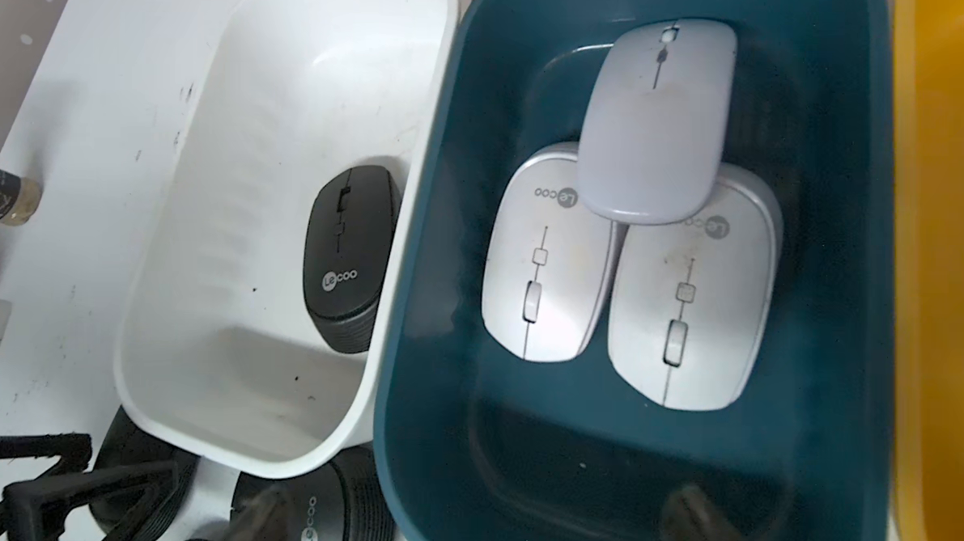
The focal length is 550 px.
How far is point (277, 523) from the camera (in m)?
0.09
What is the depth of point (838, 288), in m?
0.20
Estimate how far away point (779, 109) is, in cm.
24.7
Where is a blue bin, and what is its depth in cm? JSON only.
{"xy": [533, 463], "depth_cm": 24.2}
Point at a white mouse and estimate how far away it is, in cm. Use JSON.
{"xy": [695, 268], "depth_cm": 21.5}
